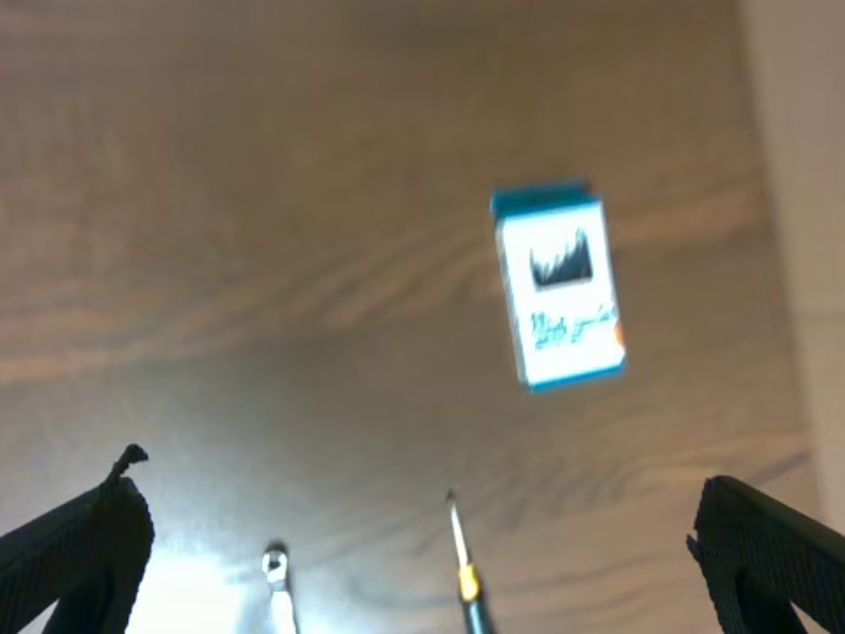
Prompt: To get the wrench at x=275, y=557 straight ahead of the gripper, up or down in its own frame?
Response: Down.

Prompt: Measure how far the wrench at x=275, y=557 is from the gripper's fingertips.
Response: 352 mm.

